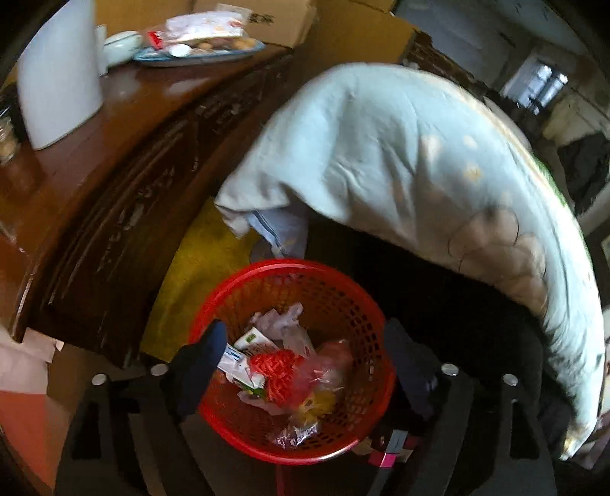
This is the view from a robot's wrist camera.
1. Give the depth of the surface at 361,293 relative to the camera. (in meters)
The estimated depth of the surface at 361,293 from the camera is 0.257 m.
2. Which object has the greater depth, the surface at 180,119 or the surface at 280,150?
Of the surface at 180,119 and the surface at 280,150, the camera is farther from the surface at 180,119.
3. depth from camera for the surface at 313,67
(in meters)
The surface at 313,67 lies at roughly 0.732 m from the camera.
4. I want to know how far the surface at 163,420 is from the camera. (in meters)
Looking through the camera, the surface at 163,420 is about 0.054 m away.
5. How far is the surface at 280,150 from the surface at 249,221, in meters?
The vector from the surface at 280,150 to the surface at 249,221 has a length of 0.106 m.
